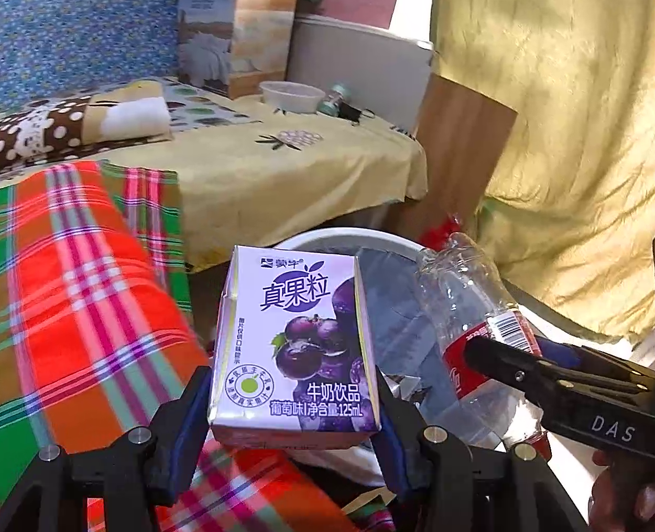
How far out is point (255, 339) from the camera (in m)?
0.097

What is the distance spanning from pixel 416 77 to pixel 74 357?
3.610 ft

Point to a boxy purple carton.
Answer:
(295, 346)

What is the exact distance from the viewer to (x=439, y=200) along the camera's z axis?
101.8cm

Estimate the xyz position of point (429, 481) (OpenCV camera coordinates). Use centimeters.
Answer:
(2.6, 5.0, 6.1)

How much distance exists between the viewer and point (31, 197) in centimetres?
23.0

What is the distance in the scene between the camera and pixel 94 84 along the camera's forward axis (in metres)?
0.891

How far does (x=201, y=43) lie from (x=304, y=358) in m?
1.309

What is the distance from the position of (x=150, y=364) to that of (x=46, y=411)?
7.2 centimetres

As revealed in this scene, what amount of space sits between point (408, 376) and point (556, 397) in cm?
27.9

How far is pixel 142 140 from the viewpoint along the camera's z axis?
0.582m

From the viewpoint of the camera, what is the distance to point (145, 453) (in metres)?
0.060

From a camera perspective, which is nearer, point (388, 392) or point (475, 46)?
point (388, 392)

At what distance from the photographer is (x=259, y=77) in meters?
1.074

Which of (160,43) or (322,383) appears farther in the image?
(160,43)

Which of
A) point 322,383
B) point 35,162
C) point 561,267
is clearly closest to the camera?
point 322,383

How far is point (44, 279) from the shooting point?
169 mm

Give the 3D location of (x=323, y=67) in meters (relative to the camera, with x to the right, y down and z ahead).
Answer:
(0.007, -0.780, 1.101)
